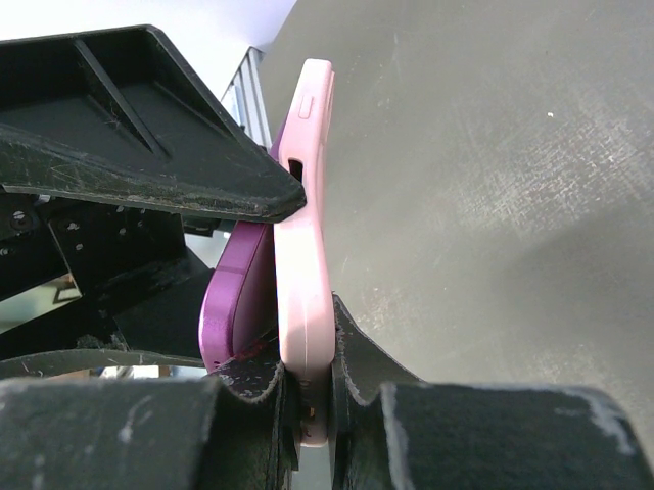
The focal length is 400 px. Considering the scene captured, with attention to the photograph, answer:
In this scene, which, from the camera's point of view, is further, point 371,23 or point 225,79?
point 225,79

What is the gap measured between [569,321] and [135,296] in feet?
0.743

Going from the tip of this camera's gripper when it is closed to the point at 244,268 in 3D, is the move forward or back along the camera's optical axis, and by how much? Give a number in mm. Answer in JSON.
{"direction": "back", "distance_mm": 55}

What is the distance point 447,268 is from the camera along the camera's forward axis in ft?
0.969

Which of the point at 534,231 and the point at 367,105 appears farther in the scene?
the point at 367,105

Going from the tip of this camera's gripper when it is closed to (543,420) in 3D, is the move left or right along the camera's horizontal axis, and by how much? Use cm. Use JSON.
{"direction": "right", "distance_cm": 2.1}

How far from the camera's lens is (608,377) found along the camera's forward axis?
0.675ft

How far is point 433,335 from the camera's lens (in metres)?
0.297

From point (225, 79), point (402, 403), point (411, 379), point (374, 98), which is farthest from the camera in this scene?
point (225, 79)

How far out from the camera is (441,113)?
31.7 cm

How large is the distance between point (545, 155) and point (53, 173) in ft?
0.836

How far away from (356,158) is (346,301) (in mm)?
141

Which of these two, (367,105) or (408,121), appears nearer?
(408,121)

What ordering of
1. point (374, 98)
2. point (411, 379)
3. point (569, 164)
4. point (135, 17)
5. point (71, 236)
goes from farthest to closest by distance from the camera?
point (135, 17) → point (374, 98) → point (569, 164) → point (71, 236) → point (411, 379)

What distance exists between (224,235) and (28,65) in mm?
482

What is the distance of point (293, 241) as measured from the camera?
9.6 cm

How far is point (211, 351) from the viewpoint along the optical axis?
89 millimetres

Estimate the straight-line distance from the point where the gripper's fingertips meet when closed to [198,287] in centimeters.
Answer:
6.1

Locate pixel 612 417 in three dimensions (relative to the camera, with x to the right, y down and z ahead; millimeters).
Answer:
(24, 14, 34)

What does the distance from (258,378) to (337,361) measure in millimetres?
19

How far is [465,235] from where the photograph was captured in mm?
286

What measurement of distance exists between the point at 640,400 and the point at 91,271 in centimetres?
26.2

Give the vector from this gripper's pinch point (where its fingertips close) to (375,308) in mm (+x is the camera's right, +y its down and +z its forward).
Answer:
(46, 33, 200)

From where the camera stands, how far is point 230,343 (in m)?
0.087

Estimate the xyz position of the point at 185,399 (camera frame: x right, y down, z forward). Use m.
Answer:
(-0.012, 0.013, 0.033)

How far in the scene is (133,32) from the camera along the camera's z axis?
4.78 inches

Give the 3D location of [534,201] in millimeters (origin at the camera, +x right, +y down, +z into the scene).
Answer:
(130, -29, 248)
